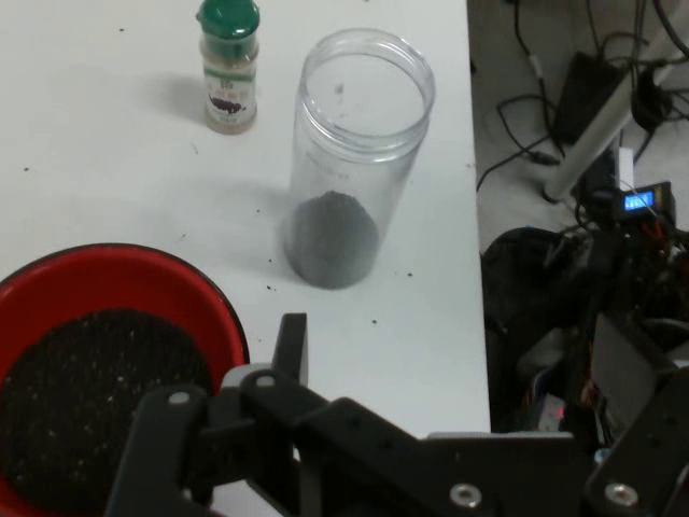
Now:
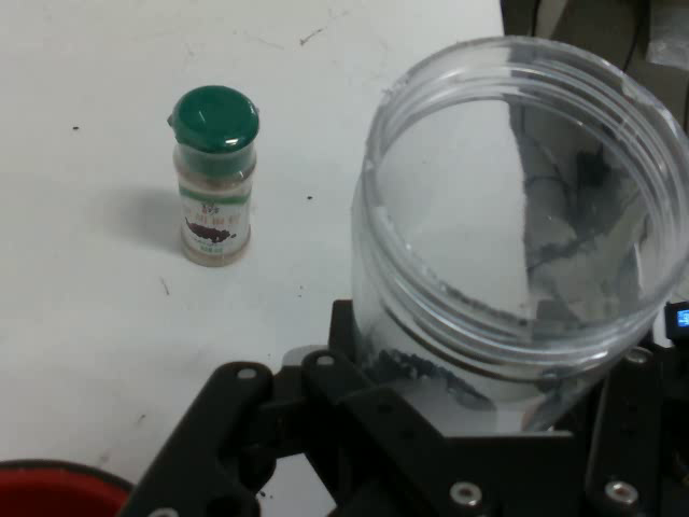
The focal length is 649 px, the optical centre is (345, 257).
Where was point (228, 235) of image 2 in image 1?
[240, 107]
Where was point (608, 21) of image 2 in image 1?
out of view
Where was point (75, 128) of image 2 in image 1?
[121, 30]
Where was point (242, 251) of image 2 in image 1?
[251, 123]
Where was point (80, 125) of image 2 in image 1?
[125, 28]
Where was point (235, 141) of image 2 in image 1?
[242, 31]
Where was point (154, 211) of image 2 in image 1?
[184, 93]
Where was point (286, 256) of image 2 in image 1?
[284, 128]
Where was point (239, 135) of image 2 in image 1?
[245, 26]
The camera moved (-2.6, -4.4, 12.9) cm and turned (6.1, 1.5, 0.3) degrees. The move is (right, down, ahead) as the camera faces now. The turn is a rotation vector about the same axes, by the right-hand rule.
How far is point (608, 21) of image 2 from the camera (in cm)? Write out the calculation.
Same point in image 1: out of view, so can't triangulate
Depth: about 132.4 cm
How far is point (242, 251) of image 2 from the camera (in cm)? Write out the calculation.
Same point in image 1: (251, 123)
Lens distortion: small
Without the rotation = (251, 123) rotated by (-6.1, -1.5, -0.3) degrees = (235, 194)
Parallax in y = 194 - 251 = -57 px
Pixels from centre = 194 - 257 = -63 px
Depth = (focal length * move down - pixels from centre * move ahead) / parallax = (649 * (-4.4) - (-63) * 12.9) / (-57) = (-2855.6 - (-812.7)) / (-57) = -2042.9 / (-57) = 35.8 cm
